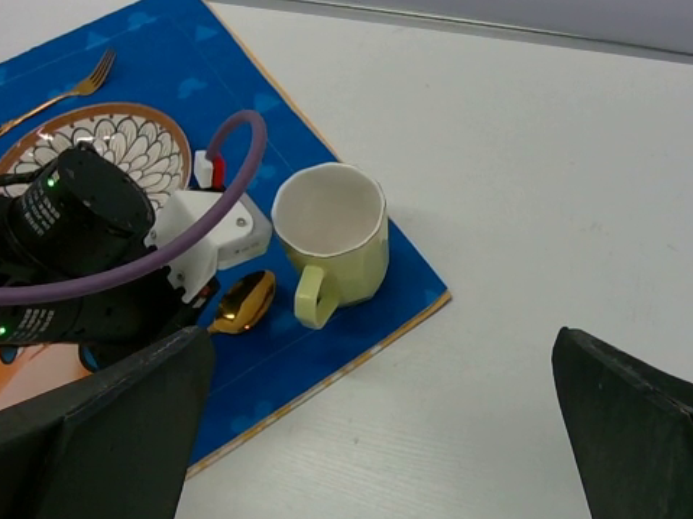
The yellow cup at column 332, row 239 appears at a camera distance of 0.471 meters.
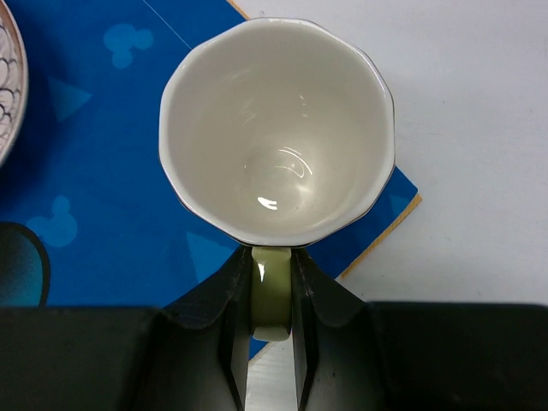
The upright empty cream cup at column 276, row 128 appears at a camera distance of 0.168 meters.
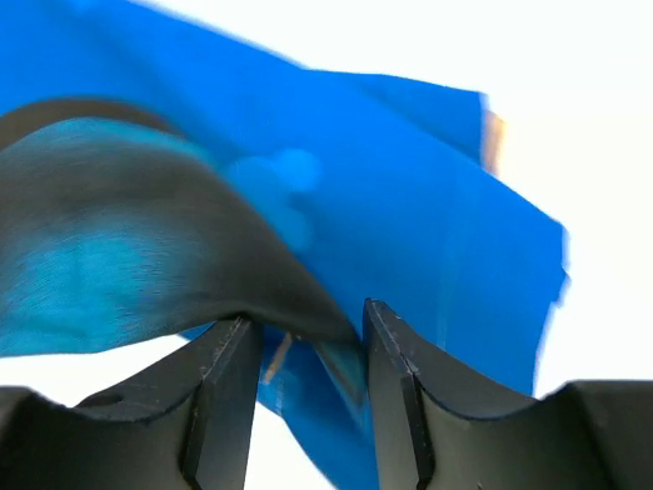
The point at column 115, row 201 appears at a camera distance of 0.132 meters.
